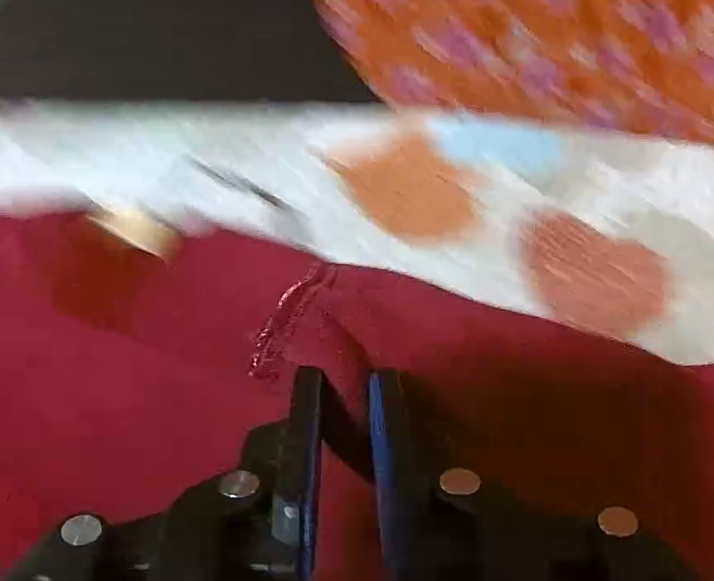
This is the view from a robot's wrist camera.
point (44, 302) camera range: 23.7 cm.
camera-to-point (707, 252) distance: 24.8 cm.
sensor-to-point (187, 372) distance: 20.8 cm.
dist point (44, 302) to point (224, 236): 10.7 cm.
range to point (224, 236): 25.3 cm.
